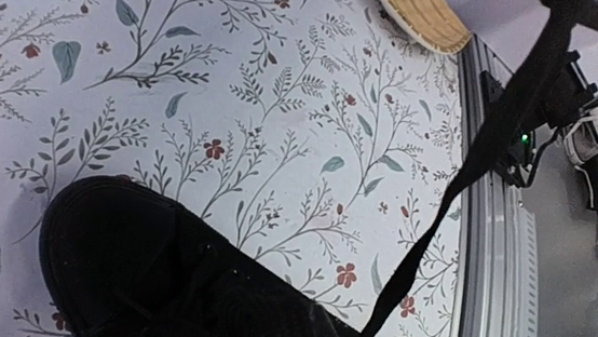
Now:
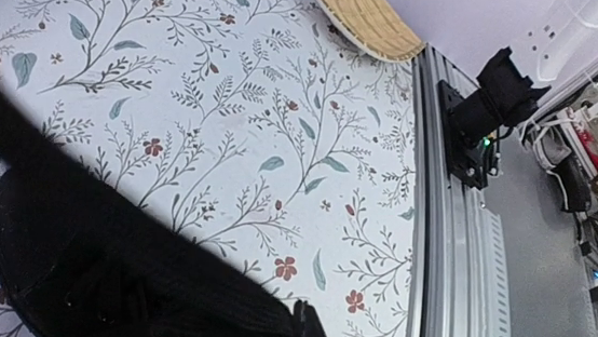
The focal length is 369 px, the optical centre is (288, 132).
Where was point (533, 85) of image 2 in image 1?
moved
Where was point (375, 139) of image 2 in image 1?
[426, 136]
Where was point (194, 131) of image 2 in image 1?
[256, 130]
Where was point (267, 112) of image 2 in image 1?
[326, 108]
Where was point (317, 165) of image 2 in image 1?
[375, 165]
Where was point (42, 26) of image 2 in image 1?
[85, 10]
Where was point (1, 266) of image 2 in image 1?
[65, 301]
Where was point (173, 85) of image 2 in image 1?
[231, 78]
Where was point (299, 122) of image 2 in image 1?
[357, 118]
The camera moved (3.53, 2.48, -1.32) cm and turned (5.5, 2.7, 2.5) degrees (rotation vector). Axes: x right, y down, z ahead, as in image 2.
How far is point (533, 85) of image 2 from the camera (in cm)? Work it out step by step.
Same point in image 1: it moved, so can't triangulate
Depth ≈ 37.3 cm
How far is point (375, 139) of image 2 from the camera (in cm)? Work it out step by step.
Same point in image 1: (426, 136)
Lens distortion: too large to triangulate
Depth ≈ 38.2 cm
